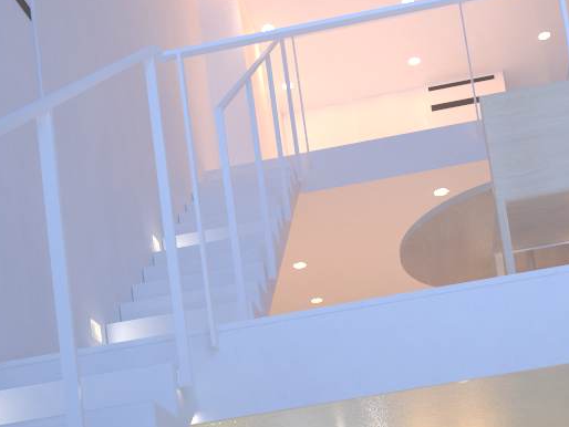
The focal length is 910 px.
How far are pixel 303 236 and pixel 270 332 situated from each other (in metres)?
2.53

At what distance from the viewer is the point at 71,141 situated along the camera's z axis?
2.43m

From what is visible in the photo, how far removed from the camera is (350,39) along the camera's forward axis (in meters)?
5.01

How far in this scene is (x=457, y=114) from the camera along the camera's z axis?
17.4ft

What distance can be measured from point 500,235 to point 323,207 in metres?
2.17

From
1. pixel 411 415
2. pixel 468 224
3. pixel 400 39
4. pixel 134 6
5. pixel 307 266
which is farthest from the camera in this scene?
pixel 400 39

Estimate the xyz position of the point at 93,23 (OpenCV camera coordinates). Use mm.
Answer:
(-506, -472, 2861)

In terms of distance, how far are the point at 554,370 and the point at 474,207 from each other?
0.63 meters

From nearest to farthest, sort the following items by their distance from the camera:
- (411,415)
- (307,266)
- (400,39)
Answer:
(411,415) → (307,266) → (400,39)

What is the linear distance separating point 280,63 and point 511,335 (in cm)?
376

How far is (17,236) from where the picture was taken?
1.98m

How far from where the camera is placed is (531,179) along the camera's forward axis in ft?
5.78

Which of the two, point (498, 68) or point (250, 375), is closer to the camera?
point (250, 375)

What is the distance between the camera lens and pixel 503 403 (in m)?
1.66

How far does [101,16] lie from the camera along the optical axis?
2956 millimetres

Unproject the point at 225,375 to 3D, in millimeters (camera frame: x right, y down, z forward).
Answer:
(-104, 265, 1566)

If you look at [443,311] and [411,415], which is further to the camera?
[411,415]

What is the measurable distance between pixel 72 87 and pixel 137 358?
0.52 meters

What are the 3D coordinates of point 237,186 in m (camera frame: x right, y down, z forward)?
(-0.17, -0.08, 3.55)

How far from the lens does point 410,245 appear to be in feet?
7.21

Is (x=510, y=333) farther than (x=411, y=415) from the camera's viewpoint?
No

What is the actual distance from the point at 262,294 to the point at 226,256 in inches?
11.6

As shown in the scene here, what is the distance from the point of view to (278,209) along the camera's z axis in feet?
10.2
